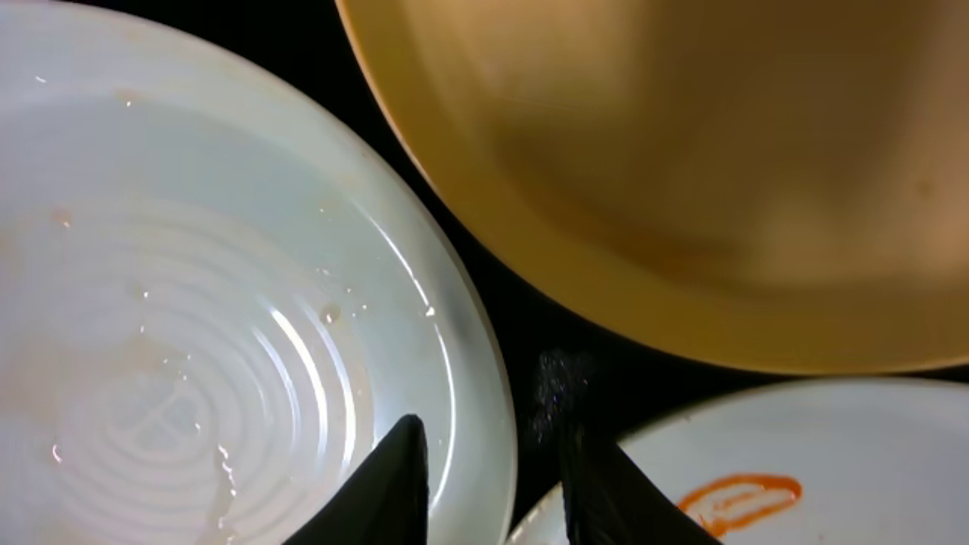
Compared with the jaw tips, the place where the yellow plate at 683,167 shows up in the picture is higher.
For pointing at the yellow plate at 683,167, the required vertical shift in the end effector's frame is up.
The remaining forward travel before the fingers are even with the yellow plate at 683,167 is 3.5 centimeters.
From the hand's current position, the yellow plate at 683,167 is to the right.
